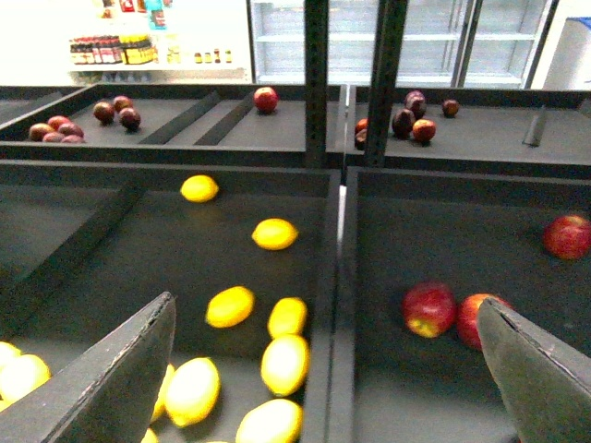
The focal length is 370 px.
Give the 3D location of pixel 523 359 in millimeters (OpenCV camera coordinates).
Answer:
(52, 30, 83)

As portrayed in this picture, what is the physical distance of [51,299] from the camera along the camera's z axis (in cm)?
68.3

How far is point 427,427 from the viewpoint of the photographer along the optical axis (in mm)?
461

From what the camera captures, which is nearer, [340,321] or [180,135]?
[340,321]

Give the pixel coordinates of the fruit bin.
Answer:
[166, 240]

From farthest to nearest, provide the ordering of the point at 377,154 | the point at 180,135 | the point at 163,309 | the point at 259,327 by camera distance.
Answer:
the point at 180,135 → the point at 377,154 → the point at 259,327 → the point at 163,309

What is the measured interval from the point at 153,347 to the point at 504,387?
0.280 feet

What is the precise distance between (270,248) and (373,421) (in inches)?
15.39

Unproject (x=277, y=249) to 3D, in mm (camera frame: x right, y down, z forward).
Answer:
(-39, 50, 779)

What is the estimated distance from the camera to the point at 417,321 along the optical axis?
55.2 centimetres

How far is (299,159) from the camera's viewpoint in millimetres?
941

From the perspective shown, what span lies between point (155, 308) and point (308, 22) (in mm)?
801

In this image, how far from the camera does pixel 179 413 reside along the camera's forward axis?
448 millimetres

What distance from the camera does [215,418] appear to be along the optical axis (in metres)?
0.471

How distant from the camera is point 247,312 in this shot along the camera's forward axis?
614mm

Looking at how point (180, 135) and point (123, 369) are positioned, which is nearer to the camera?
point (123, 369)

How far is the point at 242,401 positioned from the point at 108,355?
1.539 feet

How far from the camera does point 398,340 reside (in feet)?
1.864
